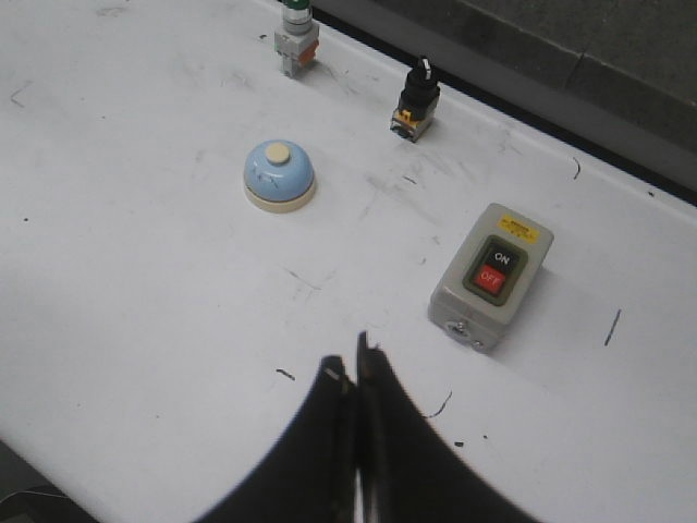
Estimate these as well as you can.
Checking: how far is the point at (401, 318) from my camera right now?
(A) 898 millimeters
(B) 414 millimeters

(B)

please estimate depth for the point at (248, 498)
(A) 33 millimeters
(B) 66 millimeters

(B)

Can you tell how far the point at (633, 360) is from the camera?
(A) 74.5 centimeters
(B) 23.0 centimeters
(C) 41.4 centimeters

(C)

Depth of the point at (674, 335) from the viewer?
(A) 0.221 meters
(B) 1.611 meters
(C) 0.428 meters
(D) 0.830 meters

(C)

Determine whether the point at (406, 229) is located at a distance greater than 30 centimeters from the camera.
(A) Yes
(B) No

(A)

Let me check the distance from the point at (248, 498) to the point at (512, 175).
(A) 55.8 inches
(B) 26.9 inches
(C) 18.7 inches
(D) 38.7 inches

(C)

